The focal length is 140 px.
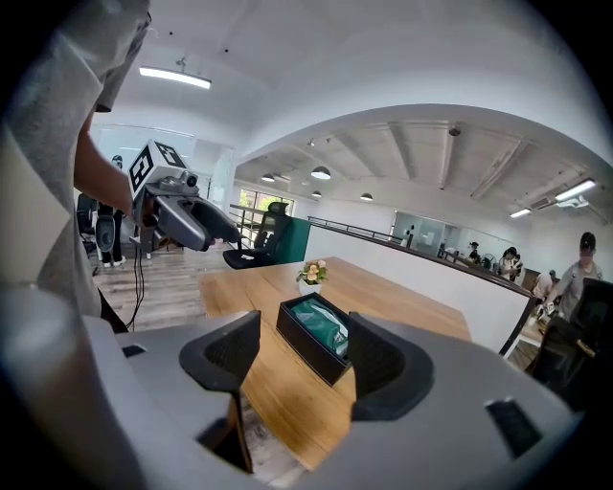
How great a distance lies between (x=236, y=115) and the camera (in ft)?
8.221

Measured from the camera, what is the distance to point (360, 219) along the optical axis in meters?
6.349

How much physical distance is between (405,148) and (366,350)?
17.224ft

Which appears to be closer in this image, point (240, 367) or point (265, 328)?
point (240, 367)

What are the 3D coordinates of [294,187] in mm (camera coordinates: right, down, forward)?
(-624, -2566, 6509)

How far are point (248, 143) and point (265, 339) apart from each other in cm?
383.5

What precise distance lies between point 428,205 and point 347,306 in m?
6.305

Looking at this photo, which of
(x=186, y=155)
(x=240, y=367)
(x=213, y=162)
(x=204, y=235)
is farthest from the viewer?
(x=213, y=162)

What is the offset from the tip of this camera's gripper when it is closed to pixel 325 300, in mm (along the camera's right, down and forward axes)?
(57, 116, 296)

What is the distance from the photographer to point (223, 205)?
3.246 m

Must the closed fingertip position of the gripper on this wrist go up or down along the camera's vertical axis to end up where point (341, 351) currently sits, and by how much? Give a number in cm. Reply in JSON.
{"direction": "down", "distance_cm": 17.8}

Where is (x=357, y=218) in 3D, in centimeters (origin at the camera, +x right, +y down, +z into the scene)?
(229.3, -107.1, 642.4)

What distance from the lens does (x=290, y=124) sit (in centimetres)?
182.9

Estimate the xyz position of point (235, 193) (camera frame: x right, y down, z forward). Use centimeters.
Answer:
(-303.9, -201.5, 552.6)

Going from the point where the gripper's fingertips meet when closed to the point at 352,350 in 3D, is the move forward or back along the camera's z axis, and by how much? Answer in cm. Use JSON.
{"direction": "back", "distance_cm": 3.0}

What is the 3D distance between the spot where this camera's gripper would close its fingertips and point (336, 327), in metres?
0.247

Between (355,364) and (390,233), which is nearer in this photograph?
(355,364)

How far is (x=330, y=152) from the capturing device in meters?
4.607

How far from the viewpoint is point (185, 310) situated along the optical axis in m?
1.110

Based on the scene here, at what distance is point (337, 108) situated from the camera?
4.160 ft

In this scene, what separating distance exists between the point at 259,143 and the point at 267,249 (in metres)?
2.295

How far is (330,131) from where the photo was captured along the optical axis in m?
1.576

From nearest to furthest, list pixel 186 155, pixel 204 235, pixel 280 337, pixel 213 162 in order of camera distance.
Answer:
pixel 204 235, pixel 280 337, pixel 186 155, pixel 213 162

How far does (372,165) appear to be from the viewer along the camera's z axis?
483.9 centimetres

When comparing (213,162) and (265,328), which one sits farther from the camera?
(213,162)

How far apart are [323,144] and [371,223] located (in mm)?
3806

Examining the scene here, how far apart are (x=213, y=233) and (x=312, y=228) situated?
1284mm
